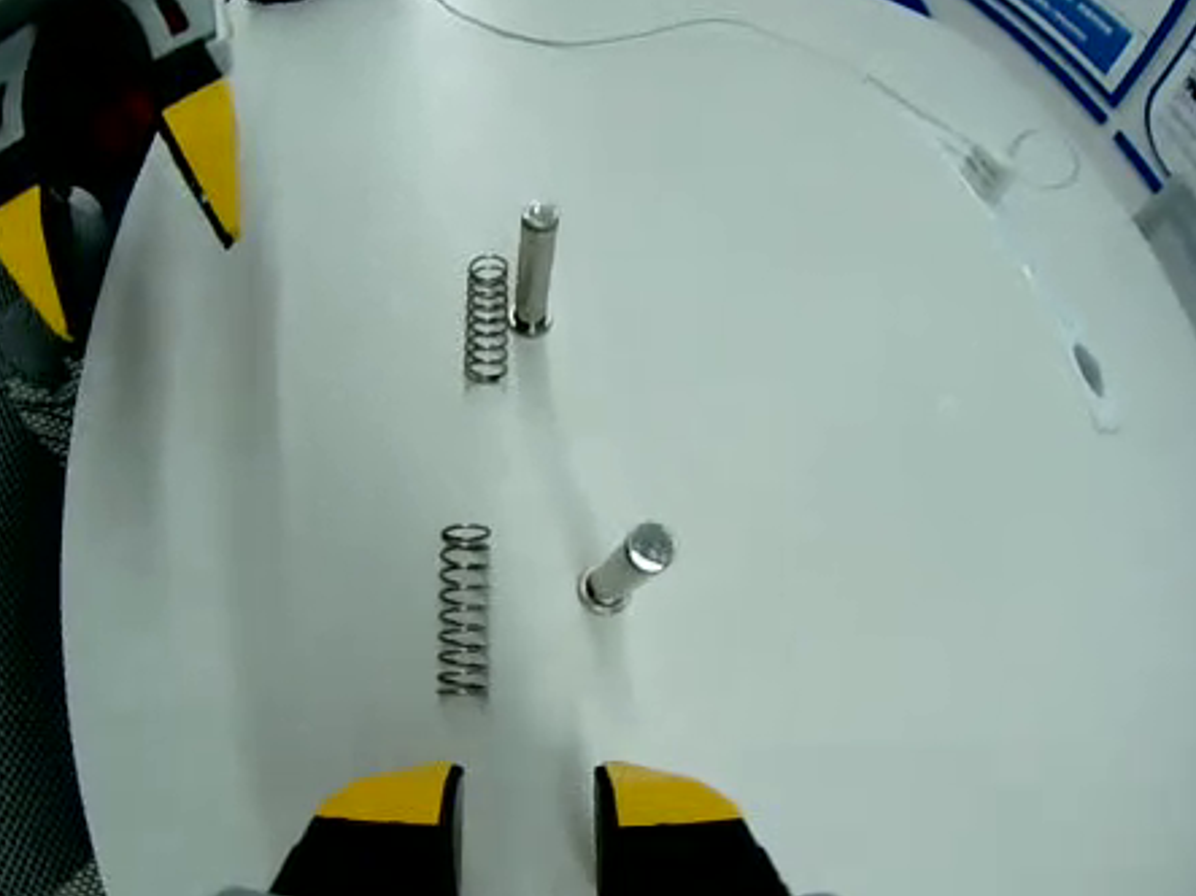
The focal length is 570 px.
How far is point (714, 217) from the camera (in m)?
0.24
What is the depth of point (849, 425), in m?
0.21
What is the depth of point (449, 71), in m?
0.27
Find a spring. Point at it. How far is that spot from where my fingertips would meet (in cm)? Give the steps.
Where the fingertips would meet: at (547, 761), depth ≈ 12.5 cm
Spring: at (463, 562), depth ≈ 18.1 cm
Ahead = object depth - fingertip depth = 18.1 - 12.5 = 5.6 cm
Right of the fingertips ≈ -2.6 cm
Down from the fingertips ≈ -4.2 cm
Distance = √(ahead² + right² + down²) = √(5.6² + (-2.6)² + (-4.2)²) = 7.5 cm
